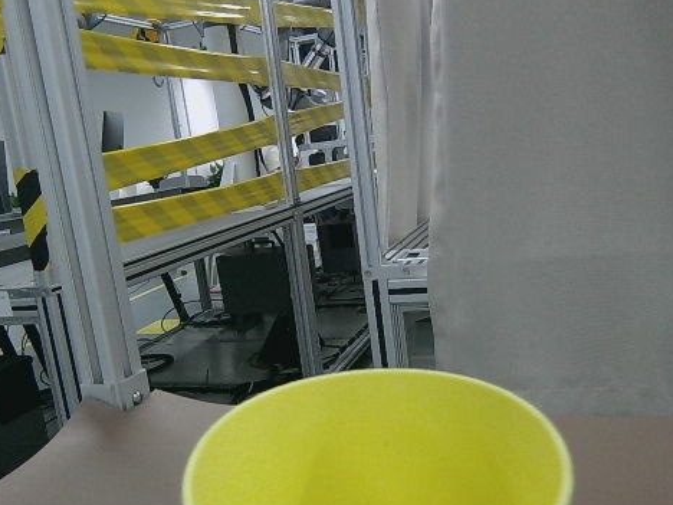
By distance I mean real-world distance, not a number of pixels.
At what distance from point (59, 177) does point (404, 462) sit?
1.429ft

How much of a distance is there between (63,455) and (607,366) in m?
0.672

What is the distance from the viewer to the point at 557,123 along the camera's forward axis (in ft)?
2.704

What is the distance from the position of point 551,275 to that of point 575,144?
0.168m

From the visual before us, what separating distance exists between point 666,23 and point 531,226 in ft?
0.900

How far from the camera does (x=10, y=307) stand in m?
1.304

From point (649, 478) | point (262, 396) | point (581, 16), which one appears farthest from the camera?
point (581, 16)

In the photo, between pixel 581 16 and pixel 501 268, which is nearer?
pixel 581 16

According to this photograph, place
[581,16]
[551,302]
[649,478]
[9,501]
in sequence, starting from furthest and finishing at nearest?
[551,302] → [581,16] → [9,501] → [649,478]

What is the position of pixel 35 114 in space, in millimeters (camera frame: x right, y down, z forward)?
(-226, -103, 503)

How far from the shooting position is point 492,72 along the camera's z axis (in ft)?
2.768

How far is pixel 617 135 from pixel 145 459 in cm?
64.2

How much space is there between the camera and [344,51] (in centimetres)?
90.5

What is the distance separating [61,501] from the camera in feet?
1.347

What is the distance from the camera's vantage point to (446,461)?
15.5cm

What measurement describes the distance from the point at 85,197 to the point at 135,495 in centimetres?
23.3

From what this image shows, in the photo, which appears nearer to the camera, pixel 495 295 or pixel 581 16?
pixel 581 16

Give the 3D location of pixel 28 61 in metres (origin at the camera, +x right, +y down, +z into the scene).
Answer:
(-0.230, -0.143, 0.502)

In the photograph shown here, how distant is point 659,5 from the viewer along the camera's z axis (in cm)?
74.6

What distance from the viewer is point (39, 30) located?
50.2 centimetres

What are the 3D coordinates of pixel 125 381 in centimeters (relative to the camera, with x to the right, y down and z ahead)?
(-17.0, 10.4, 53.4)

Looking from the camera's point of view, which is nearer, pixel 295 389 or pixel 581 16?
pixel 295 389

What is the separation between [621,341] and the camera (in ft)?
2.790
